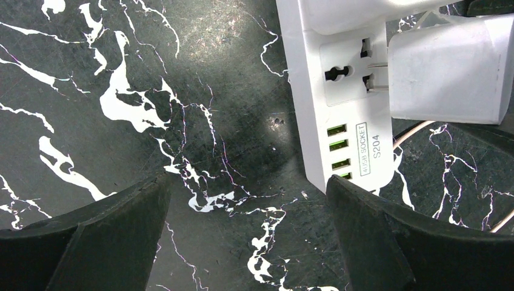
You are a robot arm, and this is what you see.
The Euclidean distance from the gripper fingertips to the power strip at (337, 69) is 0.079 metres.
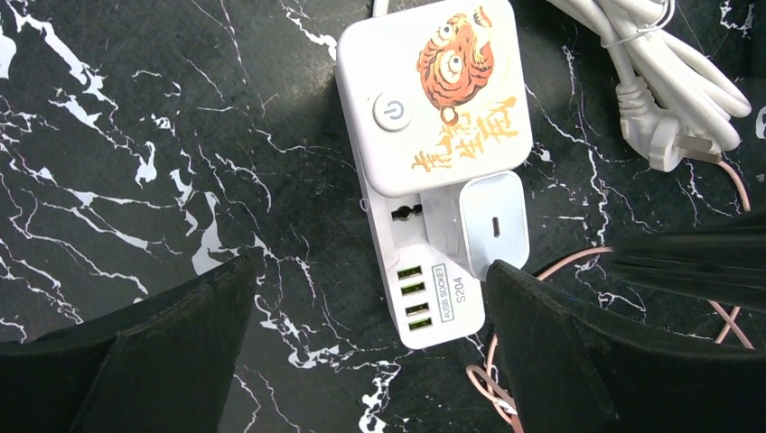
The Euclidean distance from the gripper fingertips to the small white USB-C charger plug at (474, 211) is 0.045 metres.
